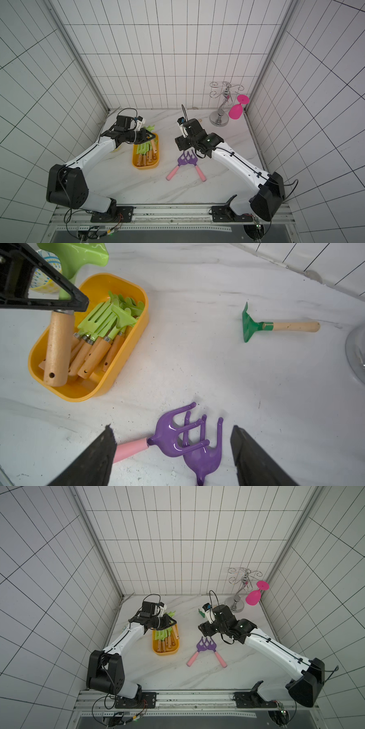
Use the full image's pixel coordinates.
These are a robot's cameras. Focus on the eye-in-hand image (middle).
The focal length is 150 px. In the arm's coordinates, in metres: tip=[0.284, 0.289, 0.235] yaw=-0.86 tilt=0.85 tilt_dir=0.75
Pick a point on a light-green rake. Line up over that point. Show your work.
Light-green rake: pixel (59, 346)
Where the gripper would land: (179, 423)
Offset right in the image ≈ -0.153 m
Offset up in the image ≈ 0.088 m
Image right, in the arm's axes = (cos(yaw), sin(yaw)) = (cos(-0.86), sin(-0.86)) = (0.652, -0.758)
Image up, in the arm's axes = (-sin(yaw), cos(yaw)) = (0.758, 0.652)
Move = offset right × image right + offset up × image up = -0.153 × (0.652, -0.758) + 0.088 × (0.758, 0.652) = (-0.033, 0.173) m
Goal = tip + move = (0.284, 0.289) + (-0.033, 0.173) = (0.251, 0.462) m
Distance to move = √((-0.033)² + 0.173²) = 0.176 m
Lined up to begin with (within 0.02 m)? 0.176 ≥ 0.02, so no
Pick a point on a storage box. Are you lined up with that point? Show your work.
Storage box: pixel (108, 283)
Where the gripper would land: (179, 423)
Offset right in the image ≈ -0.163 m
Offset up in the image ≈ 0.276 m
Image right, in the arm's axes = (cos(yaw), sin(yaw)) = (cos(-0.86), sin(-0.86)) = (0.652, -0.758)
Image up, in the arm's axes = (-sin(yaw), cos(yaw)) = (0.758, 0.652)
Move = offset right × image right + offset up × image up = -0.163 × (0.652, -0.758) + 0.276 × (0.758, 0.652) = (0.103, 0.304) m
Goal = tip + move = (0.284, 0.289) + (0.103, 0.304) = (0.387, 0.593) m
Distance to move = √(0.103² + 0.304²) = 0.321 m
Lined up (within 0.02 m)? 0.321 ≥ 0.02, so no
